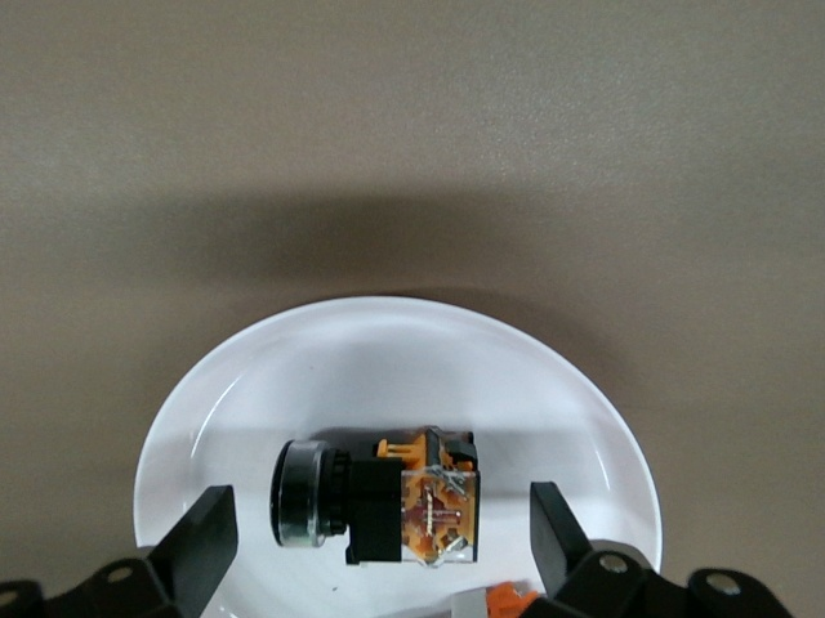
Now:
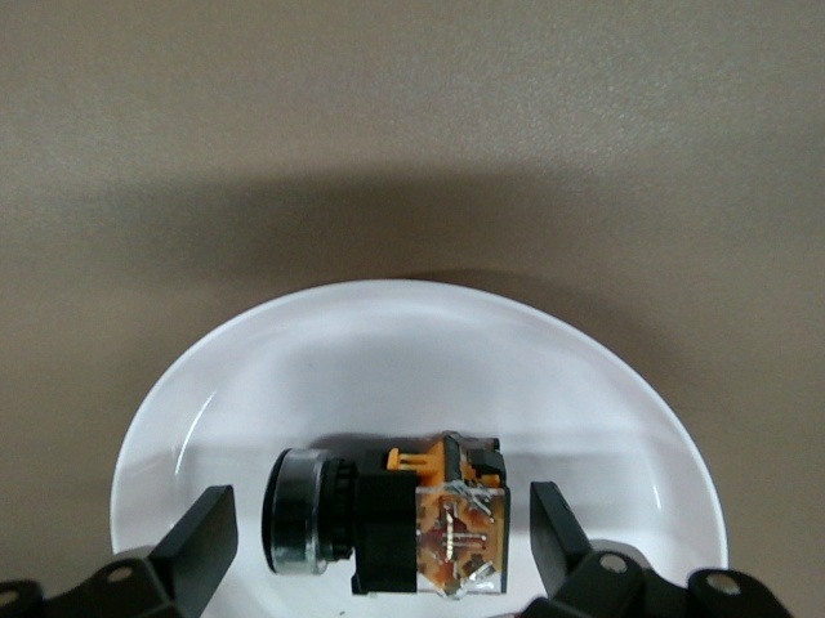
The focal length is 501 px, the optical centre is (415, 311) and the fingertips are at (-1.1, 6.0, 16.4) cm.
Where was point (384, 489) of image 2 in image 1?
[374, 473]
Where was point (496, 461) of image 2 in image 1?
[470, 450]
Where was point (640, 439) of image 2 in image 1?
[590, 431]
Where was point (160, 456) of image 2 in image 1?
[178, 446]
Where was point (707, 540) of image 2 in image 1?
[646, 516]
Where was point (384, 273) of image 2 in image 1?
[377, 290]
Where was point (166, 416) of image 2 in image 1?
[185, 411]
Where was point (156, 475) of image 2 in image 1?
[174, 462]
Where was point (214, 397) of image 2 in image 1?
[226, 395]
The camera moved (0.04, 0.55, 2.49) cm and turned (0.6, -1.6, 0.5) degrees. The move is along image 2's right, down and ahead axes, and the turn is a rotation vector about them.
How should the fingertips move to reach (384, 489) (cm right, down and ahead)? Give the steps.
Same point in image 1: (374, 473)
Lens distortion: small
Without the rotation = (374, 473) rotated by (-0.6, 1.6, -0.5) degrees = (389, 479)
Parallax in y = 479 − 489 = -10 px
Pixels from centre = 479 − 311 = 168 px
Depth = (focal length × move down − pixels from centre × move ahead) / parallax = (501 × 0.55 − 168 × 2.49) / (-10) = (275.55 − 418.32) / (-10) = -142.77 / (-10) = 14.3 cm
Right of the camera = (x − centre x) × depth / focal length = (384 − 415) × 14.3 / 501 = -0.9 cm
Down from the camera = (y − centre y) × depth / focal length = (489 − 311) × 14.3 / 501 = 5.1 cm
Offset = (right, down, depth) − fingertips = (-0.9, 5.1, 14.3) − (-1.1, 6.0, 16.4) = (0.2, -0.9, -2.1) cm
Between the fingers? maybe
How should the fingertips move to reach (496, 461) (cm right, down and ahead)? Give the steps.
Same point in image 1: (470, 450)
Lens distortion: small, but the point shifts too little to triangulate reliably
Depth by eye ≈ 14.4 cm
Right of the camera = (x − centre x) × depth / focal length = (496 − 415) × 14.4 / 501 = 2.3 cm
Down from the camera = (y − centre y) × depth / focal length = (461 − 311) × 14.4 / 501 = 4.3 cm
Offset = (right, down, depth) − fingertips = (2.3, 4.3, 14.4) − (-1.1, 6.0, 16.4) = (3.4, -1.7, -2.0) cm
Between the fingers? maybe
